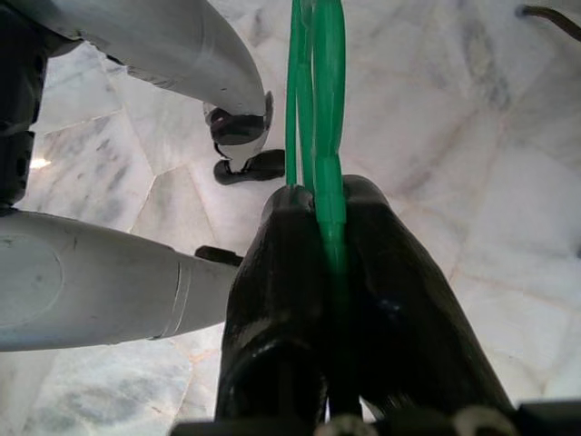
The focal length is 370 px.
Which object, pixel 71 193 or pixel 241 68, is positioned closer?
pixel 241 68

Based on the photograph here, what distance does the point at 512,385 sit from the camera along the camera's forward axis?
29.53 inches

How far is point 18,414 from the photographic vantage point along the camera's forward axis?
2.707 ft

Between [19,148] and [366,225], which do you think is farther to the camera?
[19,148]

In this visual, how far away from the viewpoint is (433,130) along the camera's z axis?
2.884 feet

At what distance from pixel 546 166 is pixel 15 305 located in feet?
3.279

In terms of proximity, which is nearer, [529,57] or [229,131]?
[229,131]

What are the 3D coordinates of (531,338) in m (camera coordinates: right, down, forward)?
(0.501, 0.263, 0.765)

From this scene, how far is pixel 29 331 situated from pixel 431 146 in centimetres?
84.6

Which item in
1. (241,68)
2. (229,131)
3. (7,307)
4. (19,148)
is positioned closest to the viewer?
(7,307)

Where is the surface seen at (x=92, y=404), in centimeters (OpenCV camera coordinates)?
(-44.3, 42.6, 80.9)

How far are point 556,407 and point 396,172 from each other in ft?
2.734

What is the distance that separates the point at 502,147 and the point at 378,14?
1.529ft

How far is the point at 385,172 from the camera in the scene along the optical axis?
2.831ft

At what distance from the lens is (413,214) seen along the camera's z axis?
833mm

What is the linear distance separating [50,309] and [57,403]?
2.637ft

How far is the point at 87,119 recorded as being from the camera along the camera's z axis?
89.5cm

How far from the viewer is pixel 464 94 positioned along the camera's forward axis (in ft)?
2.933

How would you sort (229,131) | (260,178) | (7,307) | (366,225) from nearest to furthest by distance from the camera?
(366,225) → (7,307) → (229,131) → (260,178)

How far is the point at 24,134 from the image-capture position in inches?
9.69

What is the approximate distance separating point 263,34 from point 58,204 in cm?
65.9

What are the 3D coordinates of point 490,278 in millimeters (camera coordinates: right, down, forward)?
(431, 143, 794)

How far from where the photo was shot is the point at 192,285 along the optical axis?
0.328 metres
